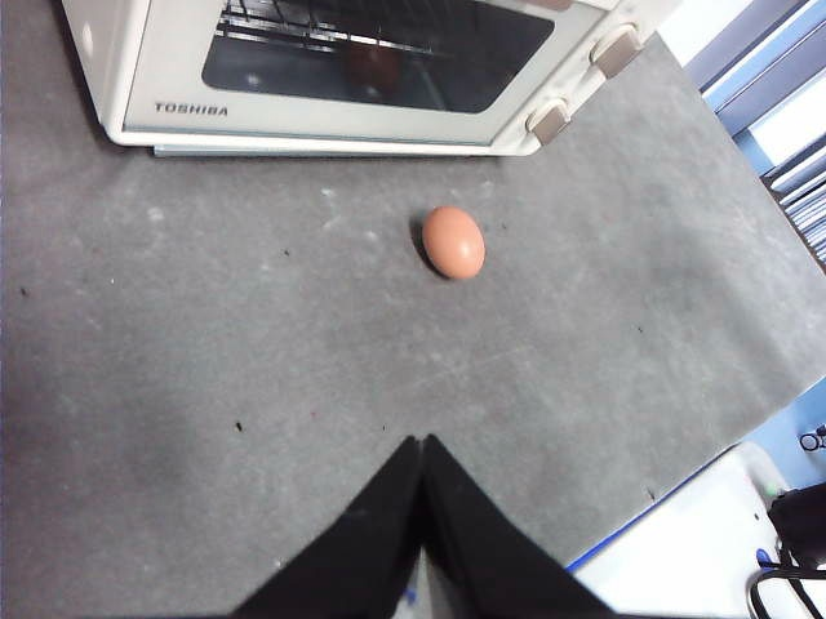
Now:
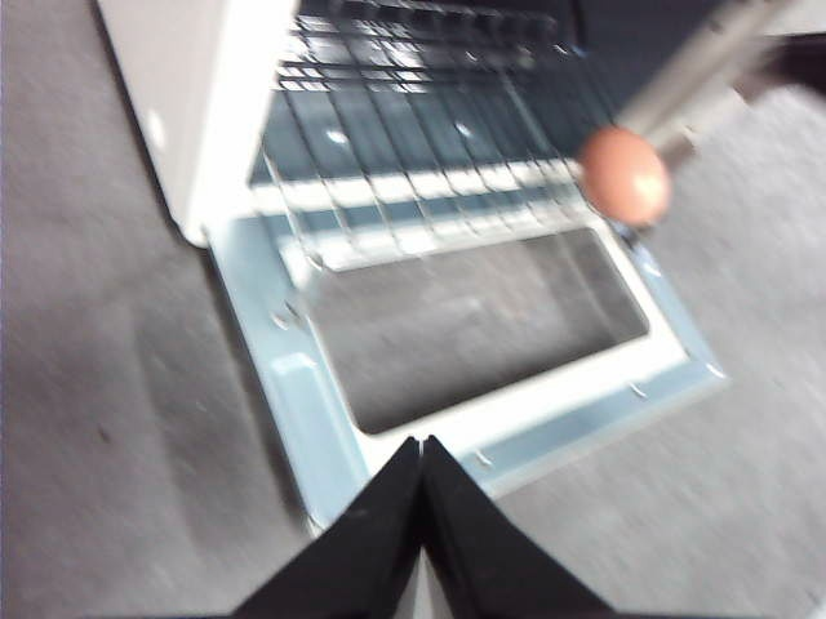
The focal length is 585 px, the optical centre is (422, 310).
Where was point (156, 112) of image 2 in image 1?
[88, 22]
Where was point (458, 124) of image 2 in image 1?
[365, 83]
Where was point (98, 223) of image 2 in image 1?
[32, 126]
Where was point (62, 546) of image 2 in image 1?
out of view
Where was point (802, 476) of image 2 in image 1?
[655, 401]
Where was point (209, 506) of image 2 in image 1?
[120, 357]
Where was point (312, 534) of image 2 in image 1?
[211, 388]
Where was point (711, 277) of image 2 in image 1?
[589, 239]
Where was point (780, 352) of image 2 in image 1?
[645, 304]
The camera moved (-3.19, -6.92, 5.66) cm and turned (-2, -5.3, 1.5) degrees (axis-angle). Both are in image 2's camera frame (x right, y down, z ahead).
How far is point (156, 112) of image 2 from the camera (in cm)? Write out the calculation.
In image 1: (88, 22)
Lens distortion: small
Without the rotation = (88, 22) rotated by (2, 5.3, -1.5) degrees = (144, 19)
Disparity in y = 19 - 112 = -93 px
Pixels from centre = 19 - 310 = -291 px
Depth = (focal length * move down - pixels from centre * move ahead) / disparity = (585 * (-6.92) - (-291) * 5.66) / (-93) = (-4048.2 - (-1647.06)) / (-93) = -2401.14 / (-93) = 25.8 cm
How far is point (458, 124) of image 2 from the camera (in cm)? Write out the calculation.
In image 1: (365, 83)
Lens distortion: small
Without the rotation = (365, 83) rotated by (2, 5.3, -1.5) degrees = (413, 61)
Disparity in y = 61 - 124 = -63 px
Pixels from centre = 61 - 310 = -249 px
Depth = (focal length * move down - pixels from centre * move ahead) / disparity = (585 * (-6.92) - (-249) * 5.66) / (-63) = (-4048.2 - (-1409.34)) / (-63) = -2638.86 / (-63) = 41.9 cm
